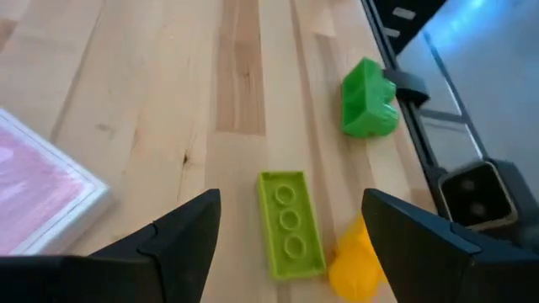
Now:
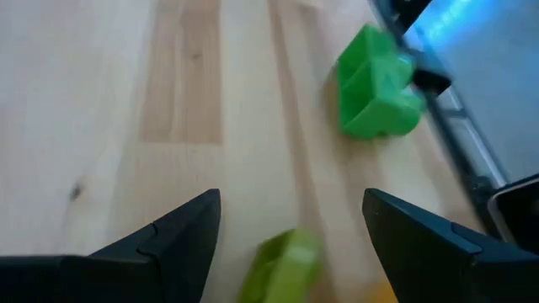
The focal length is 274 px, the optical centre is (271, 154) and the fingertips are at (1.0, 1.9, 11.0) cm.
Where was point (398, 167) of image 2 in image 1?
[382, 158]
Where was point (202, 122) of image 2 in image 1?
[252, 121]
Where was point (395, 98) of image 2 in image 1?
[380, 110]
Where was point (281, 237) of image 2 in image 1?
[300, 209]
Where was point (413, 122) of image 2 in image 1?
[391, 128]
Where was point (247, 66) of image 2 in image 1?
[280, 83]
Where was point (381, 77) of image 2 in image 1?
[372, 97]
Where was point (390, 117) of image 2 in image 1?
[376, 123]
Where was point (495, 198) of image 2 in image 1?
[442, 183]
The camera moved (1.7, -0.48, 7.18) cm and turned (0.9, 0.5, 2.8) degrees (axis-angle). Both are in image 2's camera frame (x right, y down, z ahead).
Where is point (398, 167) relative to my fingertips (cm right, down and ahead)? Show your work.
Match in image 1: (382, 158)
Lens distortion: small
Without the rotation = (382, 158) rotated by (-0.9, -0.5, -2.8) degrees = (379, 157)
Disparity in x = 379 − 398 = -19 px
Pixels from centre = 379 − 271 = 108 px
Depth = (focal length × move right − pixels from centre × move ahead) / disparity = (274 × 1.7 − 108 × 7.18) / (-19) = (465.8 − 775.44) / (-19) = -309.64 / (-19) = 16.3 cm
Right of the camera = (x − centre x) × depth / focal length = (398 − 271) × 16.3 / 274 = 7.6 cm
Down from the camera = (y − centre y) × depth / focal length = (167 − 154) × 16.3 / 274 = 0.8 cm
Offset = (right, down, depth) − fingertips = (7.6, 0.8, 16.3) − (1.0, 1.9, 11.0) = (6.6, -1.1, 5.3) cm
Would closing now pinch that exact spot? no
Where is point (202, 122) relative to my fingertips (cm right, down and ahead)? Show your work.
Match in image 1: (252, 121)
Lens distortion: small
Without the rotation = (252, 121) rotated by (-0.9, -0.5, -2.8) degrees = (248, 126)
Disparity in x = 248 − 202 = 46 px
Pixels from centre = 248 − 271 = -23 px
Depth = (focal length × move right − pixels from centre × move ahead) / disparity = (274 × 1.7 − (-23) × 7.18) / 46 = (465.8 − (-165.14)) / 46 = 630.94 / 46 = 13.7 cm
Right of the camera = (x − centre x) × depth / focal length = (202 − 271) × 13.7 / 274 = -3.4 cm
Down from the camera = (y − centre y) × depth / focal length = (122 − 154) × 13.7 / 274 = -1.6 cm
Offset = (right, down, depth) − fingertips = (-3.4, -1.6, 13.7) − (1.0, 1.9, 11.0) = (-4.4, -3.5, 2.7) cm
Would closing now pinch that exact spot? no
